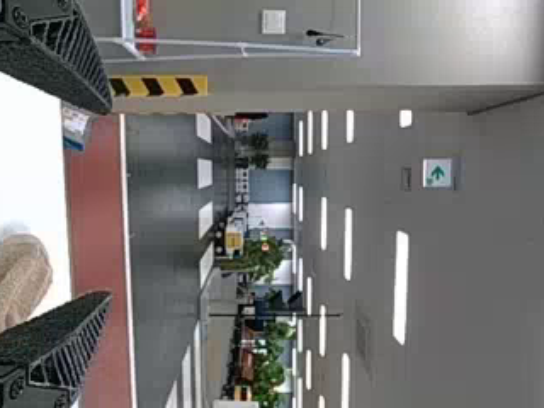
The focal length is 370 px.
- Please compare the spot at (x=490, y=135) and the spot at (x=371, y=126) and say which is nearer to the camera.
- I'd say the spot at (x=490, y=135).
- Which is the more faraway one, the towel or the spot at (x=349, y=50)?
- The spot at (x=349, y=50) lies farther out.
